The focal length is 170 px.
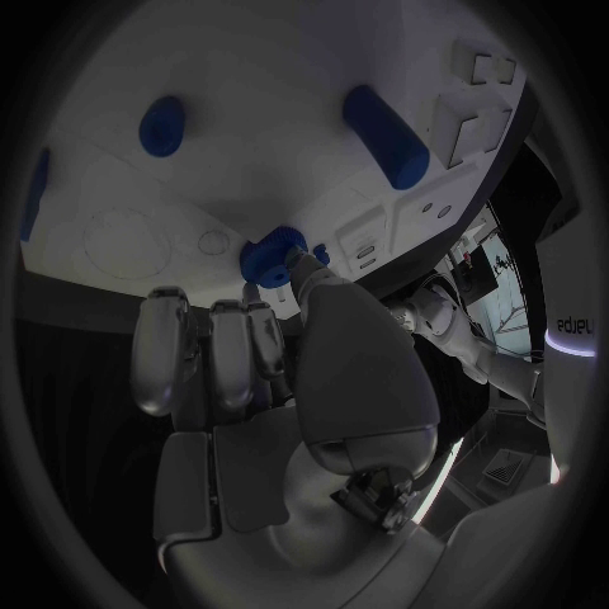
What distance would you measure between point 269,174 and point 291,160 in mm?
12

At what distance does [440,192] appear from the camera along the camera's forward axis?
0.13 metres

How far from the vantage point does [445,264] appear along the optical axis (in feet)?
3.90

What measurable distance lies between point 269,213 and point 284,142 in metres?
0.04

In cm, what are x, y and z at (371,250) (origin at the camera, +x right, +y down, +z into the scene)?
(9.0, -5.4, 20.3)

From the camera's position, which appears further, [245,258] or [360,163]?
[245,258]

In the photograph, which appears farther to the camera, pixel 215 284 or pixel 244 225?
pixel 215 284

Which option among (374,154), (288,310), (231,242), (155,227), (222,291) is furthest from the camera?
(288,310)

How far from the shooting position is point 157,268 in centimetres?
10.3

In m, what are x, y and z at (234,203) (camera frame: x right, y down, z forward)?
(-0.034, -0.042, 0.080)

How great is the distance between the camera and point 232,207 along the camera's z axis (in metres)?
0.08

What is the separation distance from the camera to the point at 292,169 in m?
0.07

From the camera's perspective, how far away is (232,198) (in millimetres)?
77

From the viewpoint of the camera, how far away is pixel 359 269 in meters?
0.25

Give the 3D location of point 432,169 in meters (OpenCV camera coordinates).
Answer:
(0.120, -0.098, 0.110)

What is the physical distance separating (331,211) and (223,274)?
10.5 cm

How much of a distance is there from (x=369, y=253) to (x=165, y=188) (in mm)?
215

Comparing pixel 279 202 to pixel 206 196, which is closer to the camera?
pixel 206 196

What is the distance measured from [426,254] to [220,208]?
440mm

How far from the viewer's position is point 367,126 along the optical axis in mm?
48

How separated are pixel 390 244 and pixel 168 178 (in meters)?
0.25

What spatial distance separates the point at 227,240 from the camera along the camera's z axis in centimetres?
11.6

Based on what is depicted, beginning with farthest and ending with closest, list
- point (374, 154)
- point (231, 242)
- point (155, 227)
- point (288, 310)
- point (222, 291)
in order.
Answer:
point (288, 310) → point (222, 291) → point (231, 242) → point (155, 227) → point (374, 154)
